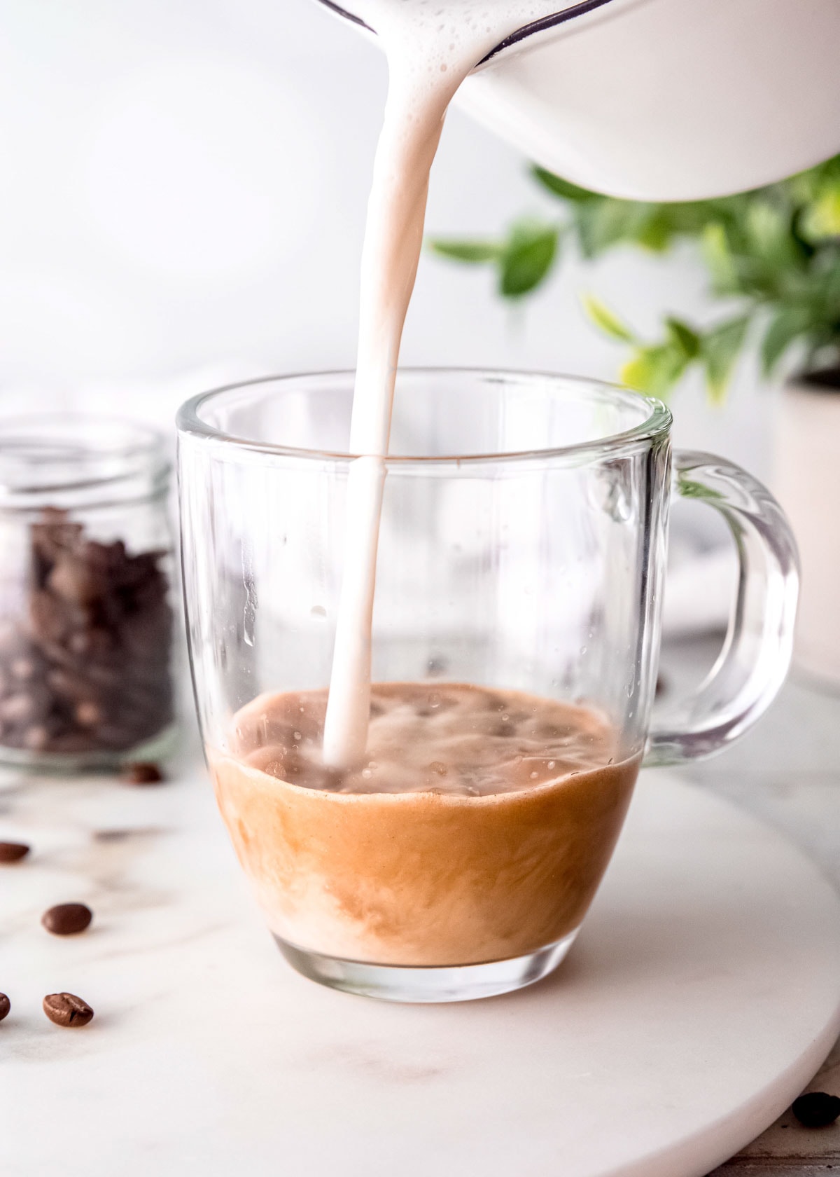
Operator: How far does the green plant leaf @ (722, 353) lie from the point of view of this shot?
Robot: 51.8 cm.
Operator: How much distance separates the camera from the clear glass mug?
Robot: 35.5 cm.
Operator: What is the distance between the camera and the glass mug rim @ (454, 460)?
Robot: 32.8 cm.
